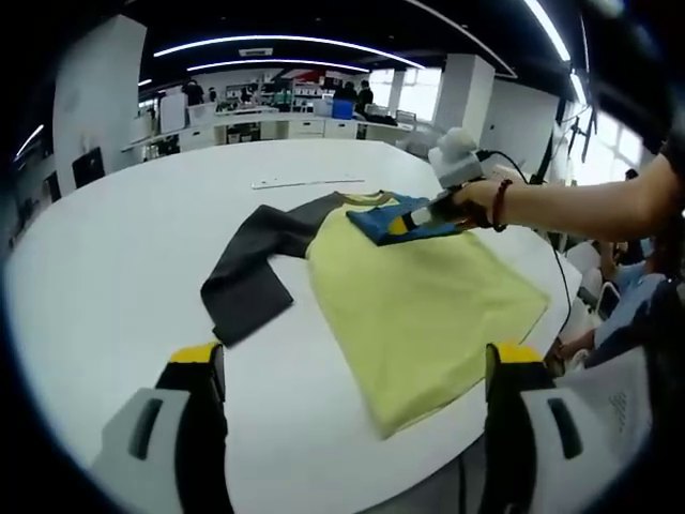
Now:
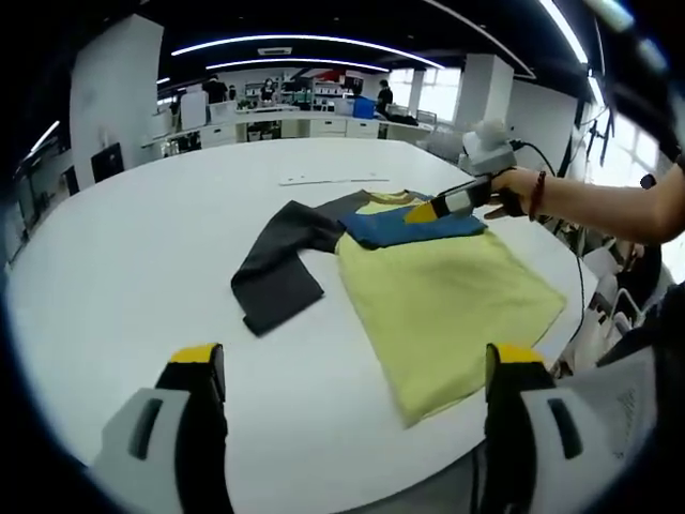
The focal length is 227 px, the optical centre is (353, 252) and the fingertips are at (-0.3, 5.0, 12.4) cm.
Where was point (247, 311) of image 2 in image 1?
[216, 322]
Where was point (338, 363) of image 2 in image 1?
[309, 373]
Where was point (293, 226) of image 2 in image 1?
[264, 232]
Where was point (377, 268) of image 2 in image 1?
[349, 272]
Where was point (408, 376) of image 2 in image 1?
[383, 384]
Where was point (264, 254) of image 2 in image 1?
[233, 261]
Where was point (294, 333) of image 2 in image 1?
[264, 343]
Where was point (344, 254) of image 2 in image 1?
[315, 258]
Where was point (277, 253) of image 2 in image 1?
[246, 260]
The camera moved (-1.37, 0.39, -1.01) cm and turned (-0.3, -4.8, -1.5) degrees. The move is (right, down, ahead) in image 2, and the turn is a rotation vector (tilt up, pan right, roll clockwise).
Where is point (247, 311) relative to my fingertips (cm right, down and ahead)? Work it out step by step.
Same point in image 1: (216, 322)
Lens distortion: too large to triangulate
Estimated depth ≈ 22.3 cm
Right of the camera ≈ -11.6 cm
Down from the camera ≈ 6.5 cm
From the fingertips = (right, down, depth) − fingertips = (-11.6, 6.5, 22.3) − (-0.3, 5.0, 12.4) = (-11.3, 1.5, 9.9) cm
Would closing now pinch that exact spot? no
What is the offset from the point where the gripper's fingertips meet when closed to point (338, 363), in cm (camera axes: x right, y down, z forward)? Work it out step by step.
Same point in image 1: (309, 373)
Lens distortion: too large to triangulate
Estimated depth ≈ 19.6 cm
Right of the camera ≈ -1.4 cm
Down from the camera ≈ 10.5 cm
From the fingertips = (right, down, depth) − fingertips = (-1.4, 10.5, 19.6) − (-0.3, 5.0, 12.4) = (-1.1, 5.5, 7.2) cm
Would closing now pinch that exact spot? no
